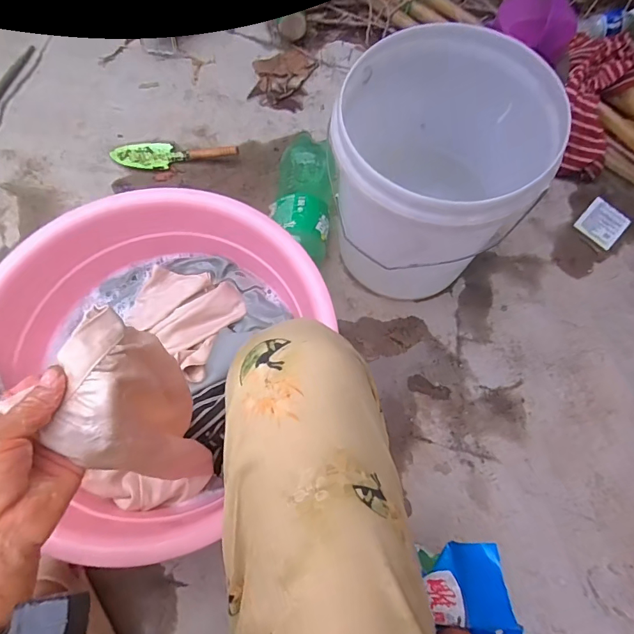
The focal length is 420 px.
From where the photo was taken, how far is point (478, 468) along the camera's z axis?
0.679 m

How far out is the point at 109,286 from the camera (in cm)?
69.3

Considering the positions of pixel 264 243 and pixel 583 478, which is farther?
pixel 583 478

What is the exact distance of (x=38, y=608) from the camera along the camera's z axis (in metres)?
0.224

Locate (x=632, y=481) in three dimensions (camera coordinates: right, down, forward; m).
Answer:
(0.500, 0.261, 0.666)

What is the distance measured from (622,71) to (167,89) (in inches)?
36.82

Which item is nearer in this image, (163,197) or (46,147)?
(163,197)

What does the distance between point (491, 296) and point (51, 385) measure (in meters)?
0.702

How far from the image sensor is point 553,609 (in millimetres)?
610

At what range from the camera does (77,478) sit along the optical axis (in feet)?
1.034

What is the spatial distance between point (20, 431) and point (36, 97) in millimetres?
923

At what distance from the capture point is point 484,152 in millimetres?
669

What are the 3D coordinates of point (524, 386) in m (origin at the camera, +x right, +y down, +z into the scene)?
(0.354, 0.120, 0.719)

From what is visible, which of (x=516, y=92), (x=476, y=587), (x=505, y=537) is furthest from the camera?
(x=505, y=537)

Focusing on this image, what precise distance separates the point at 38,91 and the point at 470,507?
1174 mm

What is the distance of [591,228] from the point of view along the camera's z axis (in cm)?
82.1

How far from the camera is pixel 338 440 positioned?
0.883 ft

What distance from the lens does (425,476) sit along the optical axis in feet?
2.202

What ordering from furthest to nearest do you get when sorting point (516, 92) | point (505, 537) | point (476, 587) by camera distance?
point (505, 537)
point (516, 92)
point (476, 587)

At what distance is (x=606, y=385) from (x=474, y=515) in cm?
32.1

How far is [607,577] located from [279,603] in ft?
2.003

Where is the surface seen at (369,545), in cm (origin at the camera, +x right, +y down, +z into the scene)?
(3.3, 14.4, 26.5)

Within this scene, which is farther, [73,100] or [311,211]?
[73,100]
